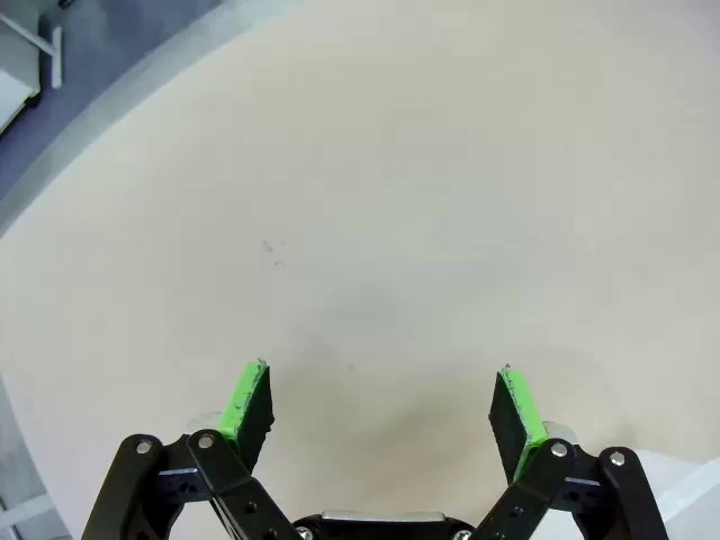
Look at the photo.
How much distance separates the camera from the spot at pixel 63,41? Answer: 119.0 cm
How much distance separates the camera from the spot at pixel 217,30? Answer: 104.5 cm
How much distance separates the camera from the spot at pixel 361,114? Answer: 25.4 cm
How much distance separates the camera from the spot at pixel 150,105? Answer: 28.2 cm
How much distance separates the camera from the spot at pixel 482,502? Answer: 21.9 cm
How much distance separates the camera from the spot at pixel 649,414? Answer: 20.8 cm
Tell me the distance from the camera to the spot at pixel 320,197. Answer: 25.3 cm
